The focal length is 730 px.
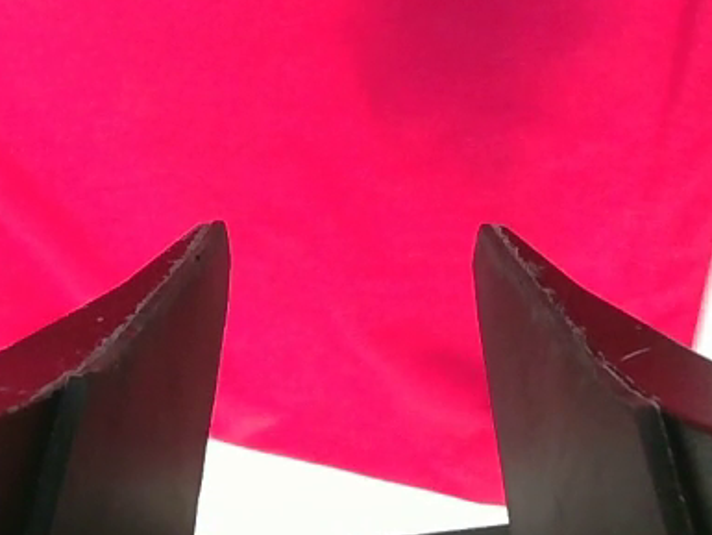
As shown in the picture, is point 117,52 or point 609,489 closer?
point 609,489

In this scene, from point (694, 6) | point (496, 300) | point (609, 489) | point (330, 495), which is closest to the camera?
point (609, 489)

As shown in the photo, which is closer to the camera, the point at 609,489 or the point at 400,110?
the point at 609,489

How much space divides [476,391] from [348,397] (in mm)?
49

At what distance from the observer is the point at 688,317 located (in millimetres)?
225

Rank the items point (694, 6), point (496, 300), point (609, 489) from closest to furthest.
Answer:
1. point (609, 489)
2. point (496, 300)
3. point (694, 6)

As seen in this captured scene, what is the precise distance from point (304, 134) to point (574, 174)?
8.6 centimetres

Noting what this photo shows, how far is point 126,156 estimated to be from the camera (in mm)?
259

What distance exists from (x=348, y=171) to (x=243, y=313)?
0.227 feet

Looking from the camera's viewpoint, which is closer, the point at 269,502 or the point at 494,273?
the point at 494,273

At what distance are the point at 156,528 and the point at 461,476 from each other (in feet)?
0.608

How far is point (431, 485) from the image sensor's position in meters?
0.276

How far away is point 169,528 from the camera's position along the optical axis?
0.355 feet

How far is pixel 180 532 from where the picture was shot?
0.373 ft

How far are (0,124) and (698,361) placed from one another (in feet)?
0.848

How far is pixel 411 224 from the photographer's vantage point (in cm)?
23.7

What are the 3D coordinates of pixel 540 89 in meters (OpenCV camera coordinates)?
(0.054, -0.052, 0.211)

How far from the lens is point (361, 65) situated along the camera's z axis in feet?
0.731

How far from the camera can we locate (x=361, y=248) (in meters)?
0.245

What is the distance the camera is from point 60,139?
0.862 feet

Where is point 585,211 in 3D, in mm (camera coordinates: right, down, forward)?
(70, -17, 222)

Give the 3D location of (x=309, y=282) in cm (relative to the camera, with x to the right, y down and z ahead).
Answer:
(-1.6, 0.5, 25.6)

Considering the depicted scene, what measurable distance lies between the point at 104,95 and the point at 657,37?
0.591 ft
